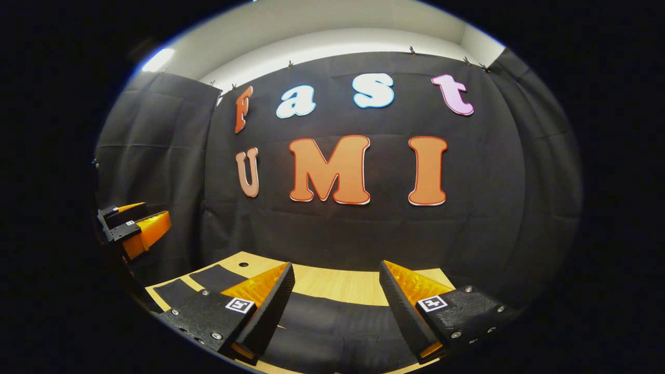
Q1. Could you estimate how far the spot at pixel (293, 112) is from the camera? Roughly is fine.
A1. 27 in

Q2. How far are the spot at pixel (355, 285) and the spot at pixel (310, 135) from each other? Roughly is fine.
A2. 29 in

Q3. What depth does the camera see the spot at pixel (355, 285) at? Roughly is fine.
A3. 23 in

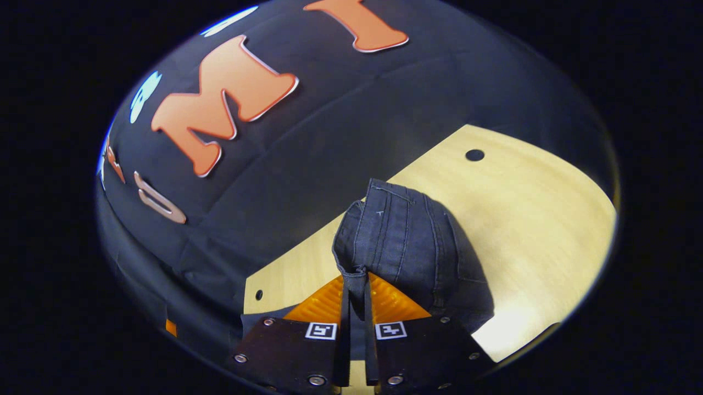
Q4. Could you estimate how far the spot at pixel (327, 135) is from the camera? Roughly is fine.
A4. 15 in

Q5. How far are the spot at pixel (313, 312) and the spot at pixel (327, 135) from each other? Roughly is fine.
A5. 16 in

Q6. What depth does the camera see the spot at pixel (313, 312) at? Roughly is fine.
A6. 3 in

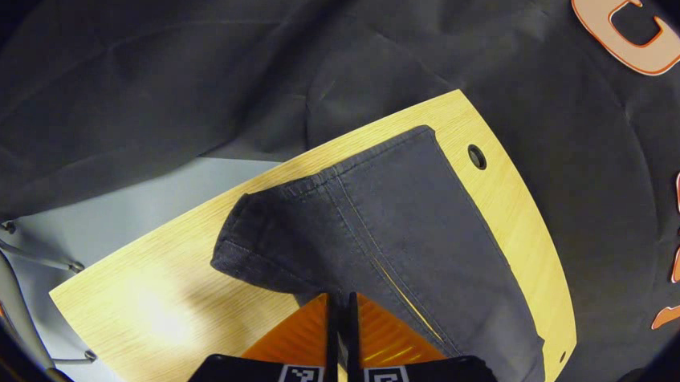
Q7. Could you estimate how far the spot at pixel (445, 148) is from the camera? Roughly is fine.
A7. 15 in

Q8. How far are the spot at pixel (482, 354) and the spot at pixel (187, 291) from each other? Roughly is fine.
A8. 15 in

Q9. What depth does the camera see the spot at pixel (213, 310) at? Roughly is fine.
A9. 7 in

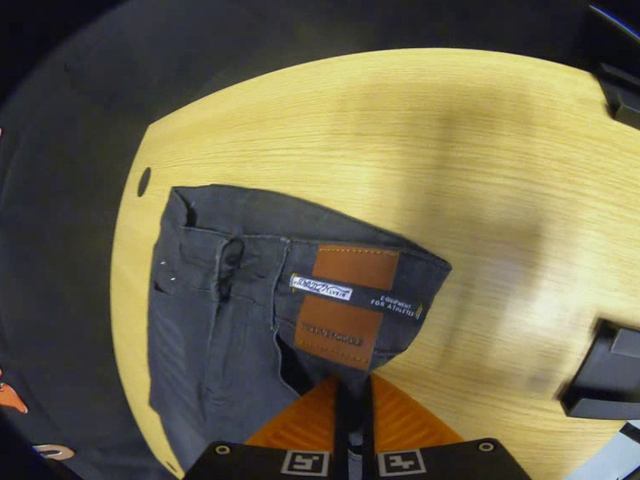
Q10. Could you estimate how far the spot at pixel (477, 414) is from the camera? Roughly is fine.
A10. 4 in

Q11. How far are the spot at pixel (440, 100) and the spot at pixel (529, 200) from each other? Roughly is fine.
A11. 3 in

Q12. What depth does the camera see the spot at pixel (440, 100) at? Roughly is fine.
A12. 5 in

